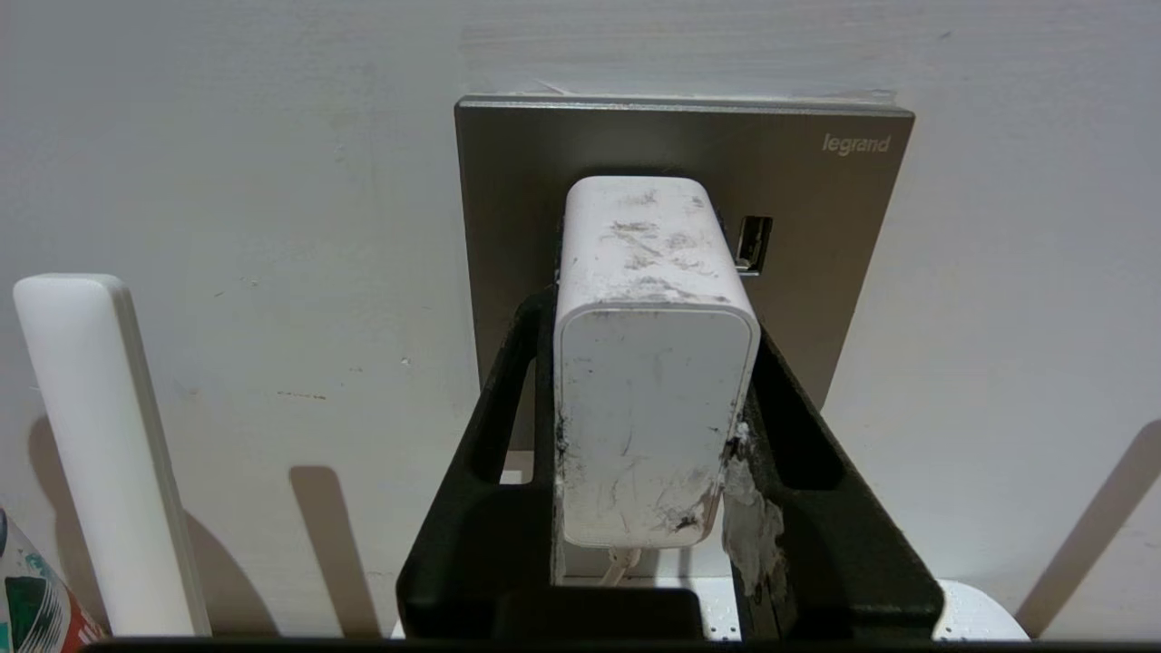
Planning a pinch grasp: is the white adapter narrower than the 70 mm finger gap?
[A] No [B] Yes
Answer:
[B]
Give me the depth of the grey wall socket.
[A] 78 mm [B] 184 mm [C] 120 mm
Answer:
[C]
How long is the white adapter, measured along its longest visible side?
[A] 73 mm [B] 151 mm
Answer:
[A]
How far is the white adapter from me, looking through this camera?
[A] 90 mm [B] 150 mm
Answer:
[A]
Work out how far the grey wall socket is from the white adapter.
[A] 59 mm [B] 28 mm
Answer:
[A]
